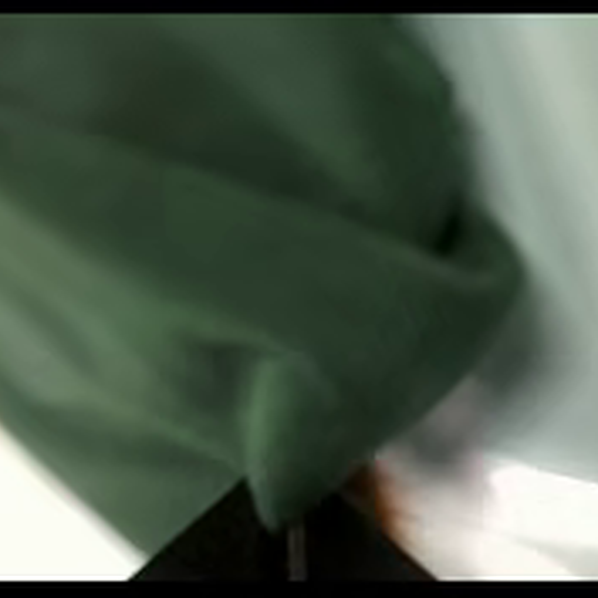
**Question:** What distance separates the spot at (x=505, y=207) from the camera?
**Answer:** approx. 11.5 cm

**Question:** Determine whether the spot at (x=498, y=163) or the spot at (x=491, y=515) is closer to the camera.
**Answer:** the spot at (x=498, y=163)

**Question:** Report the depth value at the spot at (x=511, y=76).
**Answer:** approx. 10.8 cm

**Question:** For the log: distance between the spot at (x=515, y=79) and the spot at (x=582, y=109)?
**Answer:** approx. 1.0 cm

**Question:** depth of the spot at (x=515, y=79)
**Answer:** approx. 10.8 cm

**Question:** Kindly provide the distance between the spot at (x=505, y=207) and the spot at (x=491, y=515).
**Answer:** approx. 6.0 cm

